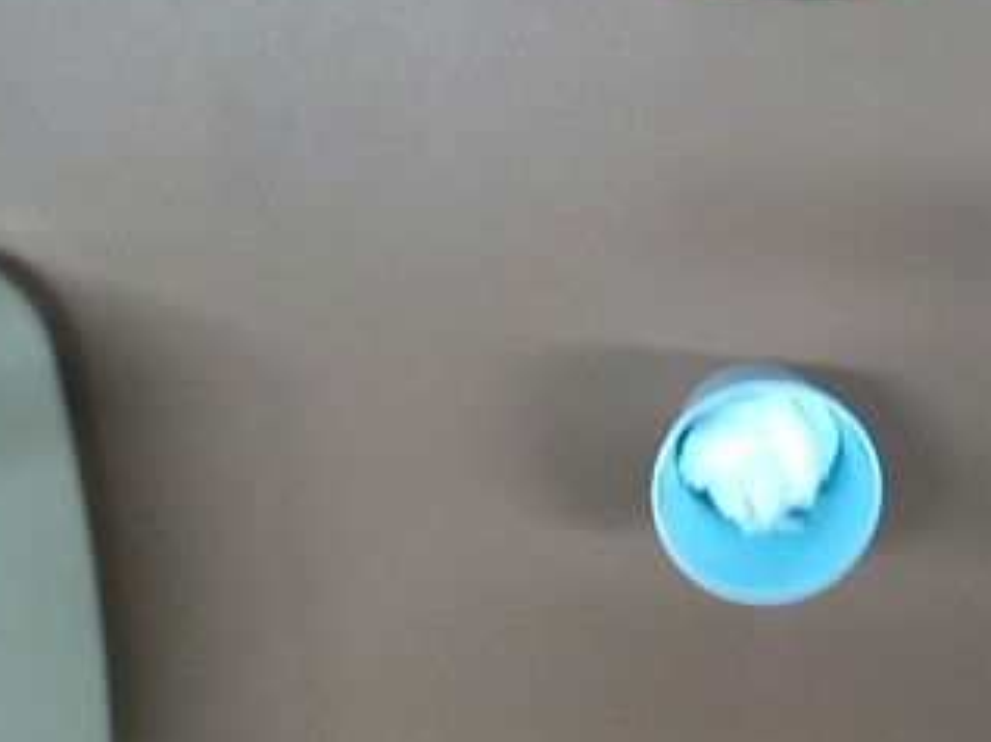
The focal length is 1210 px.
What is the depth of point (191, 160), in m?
0.455
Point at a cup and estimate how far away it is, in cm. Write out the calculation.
Position in the image: (749, 565)
Edge pixels: (709, 589), (824, 393)
Span in pixels = √((824 − 709)² + (589 − 393)²) = 227 px
Real span ≈ 8.3 cm
Distance = focal length × real span / span in pixels = 1210 × 8.3 / 227 = 44.2 cm
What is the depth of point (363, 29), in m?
0.441
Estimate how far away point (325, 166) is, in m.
0.455
